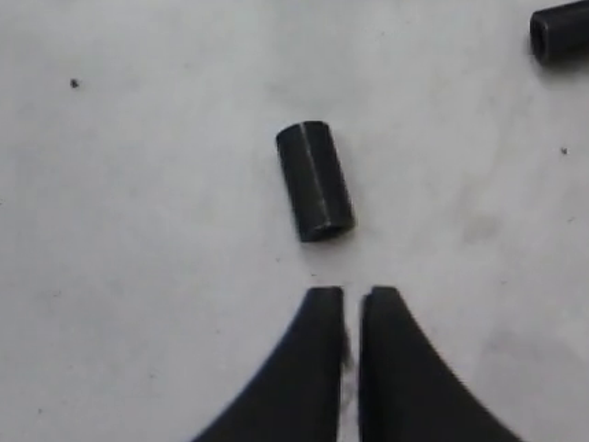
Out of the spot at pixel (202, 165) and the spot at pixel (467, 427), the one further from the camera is the spot at pixel (202, 165).
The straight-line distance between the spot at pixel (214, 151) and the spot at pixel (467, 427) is 16.6cm.
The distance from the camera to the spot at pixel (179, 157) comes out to 22.9cm.
